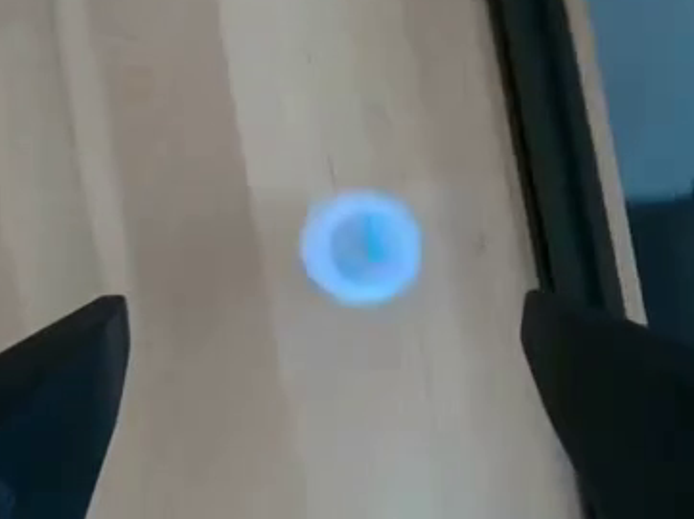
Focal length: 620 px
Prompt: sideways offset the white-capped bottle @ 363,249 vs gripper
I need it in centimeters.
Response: 1.4 cm right

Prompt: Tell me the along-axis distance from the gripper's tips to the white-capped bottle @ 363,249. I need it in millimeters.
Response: 60 mm

